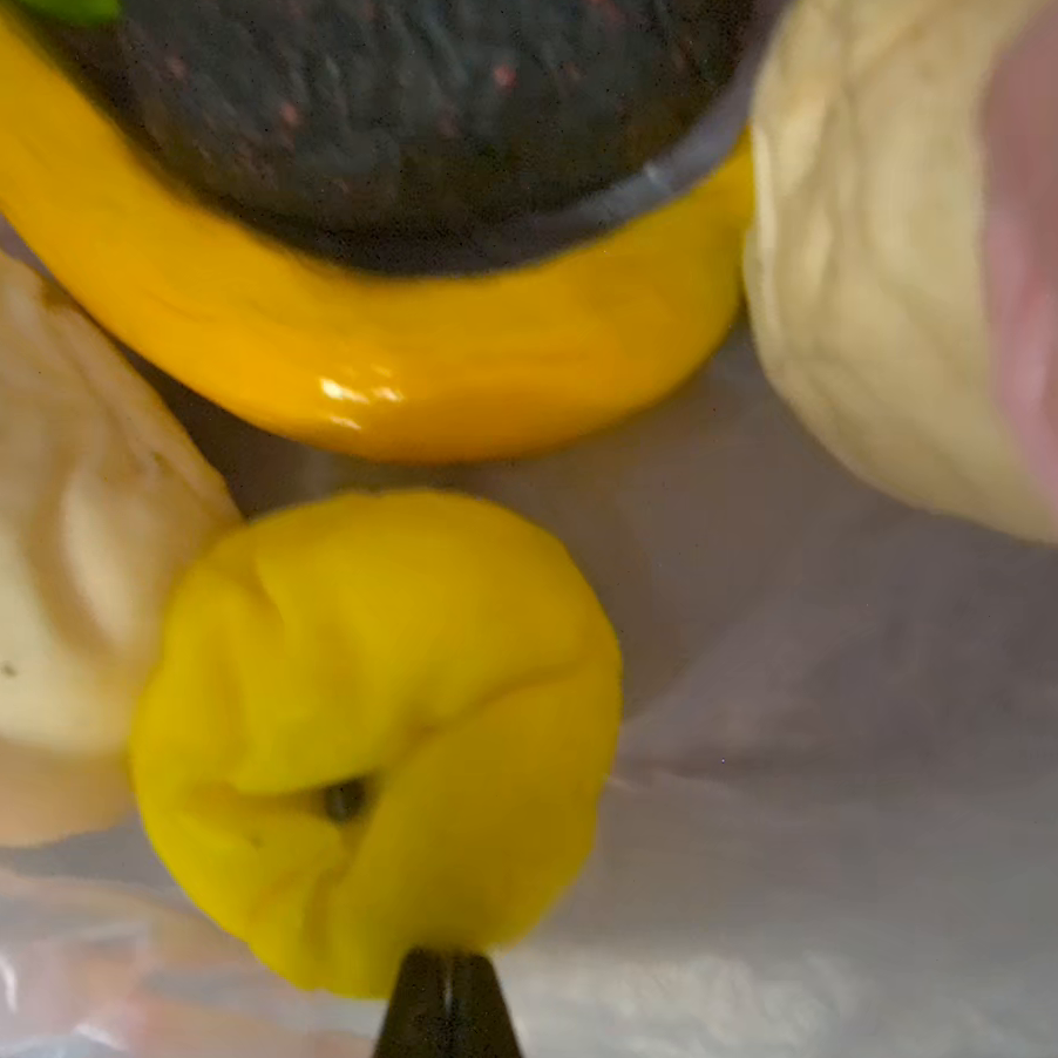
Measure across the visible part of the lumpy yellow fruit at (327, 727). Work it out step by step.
Actual size ≈ 6.4 cm
Edges: (148, 684), (599, 794)
Apparent size = √((599 - 148)² + (794 - 684)²) = 464 px
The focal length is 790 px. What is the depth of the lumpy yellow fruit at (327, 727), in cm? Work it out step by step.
Distance = focal length · actual size / apparent size = 790 · 6.4 / 464 = 10.9 cm
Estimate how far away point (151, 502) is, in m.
0.116
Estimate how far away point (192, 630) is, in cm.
10.8
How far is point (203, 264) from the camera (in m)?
0.118
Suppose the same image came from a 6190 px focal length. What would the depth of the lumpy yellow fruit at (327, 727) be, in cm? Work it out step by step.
Distance = focal length · actual size / apparent size = 6190 · 6.4 / 464 = 85.4 cm
